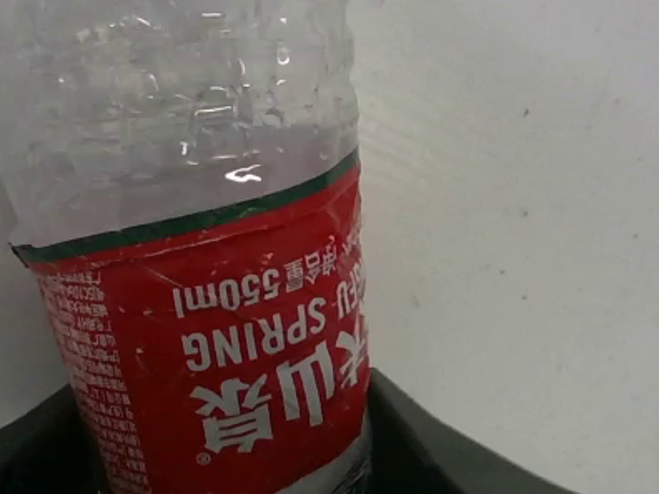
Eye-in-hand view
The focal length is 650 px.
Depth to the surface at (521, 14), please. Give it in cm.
17.2 centimetres.
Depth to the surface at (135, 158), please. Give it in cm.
9.5 centimetres.
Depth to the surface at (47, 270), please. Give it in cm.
9.8 centimetres.
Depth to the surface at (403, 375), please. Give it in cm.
18.6 centimetres.
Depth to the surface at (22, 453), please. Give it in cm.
9.2 centimetres.
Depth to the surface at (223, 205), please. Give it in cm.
9.5 centimetres.
